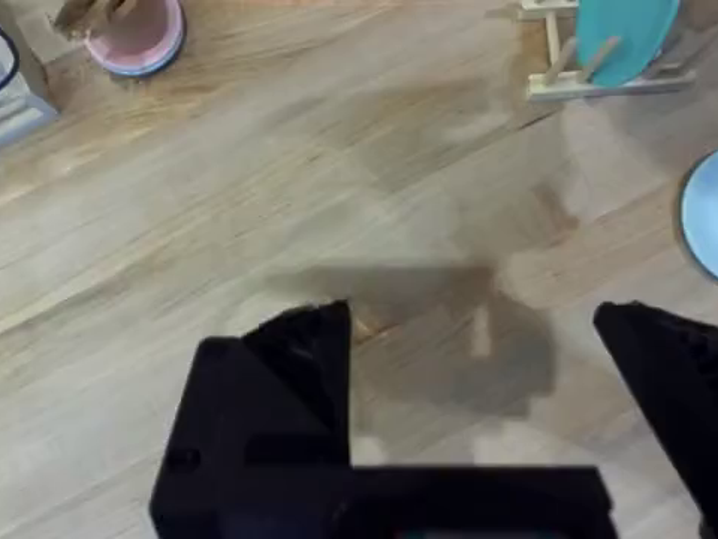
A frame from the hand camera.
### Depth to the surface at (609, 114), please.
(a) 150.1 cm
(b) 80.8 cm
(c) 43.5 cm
c

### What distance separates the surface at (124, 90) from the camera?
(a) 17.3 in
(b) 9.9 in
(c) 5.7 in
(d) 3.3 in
a

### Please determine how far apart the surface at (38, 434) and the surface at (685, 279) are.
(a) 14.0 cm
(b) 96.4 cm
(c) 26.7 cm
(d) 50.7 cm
d

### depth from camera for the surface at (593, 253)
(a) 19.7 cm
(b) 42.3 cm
b

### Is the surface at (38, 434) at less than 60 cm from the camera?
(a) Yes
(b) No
a

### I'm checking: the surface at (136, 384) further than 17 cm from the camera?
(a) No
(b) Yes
b

